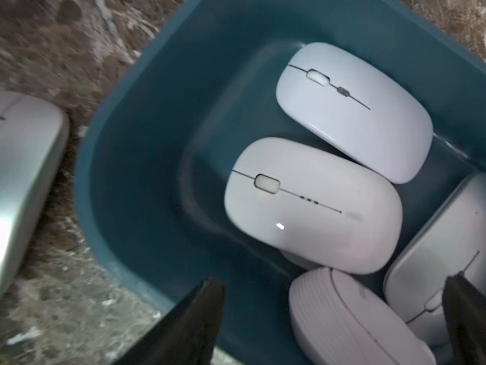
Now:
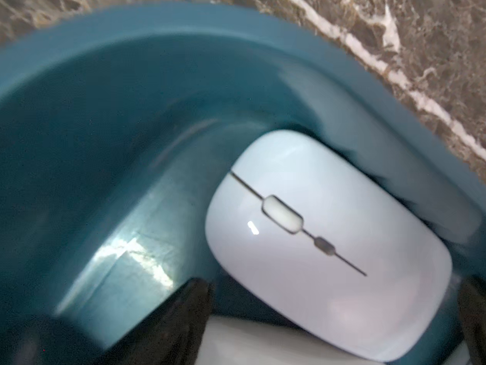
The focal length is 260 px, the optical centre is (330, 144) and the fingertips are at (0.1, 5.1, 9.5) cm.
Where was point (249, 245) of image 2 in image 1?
[300, 94]
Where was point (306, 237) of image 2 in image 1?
[332, 87]
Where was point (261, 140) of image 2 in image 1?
[301, 49]
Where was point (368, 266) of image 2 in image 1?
[370, 104]
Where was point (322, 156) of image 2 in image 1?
[336, 51]
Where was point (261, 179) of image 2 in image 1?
[305, 64]
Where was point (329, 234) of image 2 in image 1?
[345, 85]
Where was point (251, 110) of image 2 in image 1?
[293, 36]
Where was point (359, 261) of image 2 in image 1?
[365, 101]
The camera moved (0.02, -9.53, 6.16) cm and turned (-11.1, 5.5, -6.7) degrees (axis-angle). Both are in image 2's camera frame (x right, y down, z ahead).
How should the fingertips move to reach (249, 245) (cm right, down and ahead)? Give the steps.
Match in image 1: (300, 94)
Lens distortion: small
With the camera's turn undone = (300, 94) rotated by (11.1, -5.5, 6.7) degrees = (281, 33)
Shift in y = 33 − 245 = -212 px
Pixels from centre = 33 − 144 = -111 px
Depth = (focal length × move down − pixels from centre × move ahead) / shift = (260 × (-9.53) − (-111) × 6.16) / (-212) = (-2477.8 − (-683.76)) / (-212) = -1794.04 / (-212) = 8.5 cm
Right of the camera ≈ -2.6 cm
Down from the camera ≈ 3.1 cm
From the fingertips = (right, down, depth) − fingertips = (-2.6, 3.1, 8.5) − (0.1, 5.1, 9.5) = (-2.7, -2.0, -1.0) cm
If I closed now, would that point be between the fingertips? no
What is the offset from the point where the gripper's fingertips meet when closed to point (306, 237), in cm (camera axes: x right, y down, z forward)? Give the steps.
Match in image 1: (332, 87)
Lens distortion: small
With the camera's turn undone = (332, 87) rotated by (11.1, -5.5, 6.7) degrees = (316, 30)
Shift in y = 30 − 237 = -207 px
Pixels from centre = 30 − 144 = -114 px
Depth = (focal length × move down − pixels from centre × move ahead) / shift = (260 × (-9.53) − (-114) × 6.16) / (-207) = (-2477.8 − (-702.24)) / (-207) = -1775.56 / (-207) = 8.6 cm
Right of the camera ≈ -0.8 cm
Down from the camera ≈ 2.8 cm
From the fingertips = (right, down, depth) − fingertips = (-0.8, 2.8, 8.6) − (0.1, 5.1, 9.5) = (-0.9, -2.3, -0.9) cm
If I closed now, would that point be between the fingertips? no
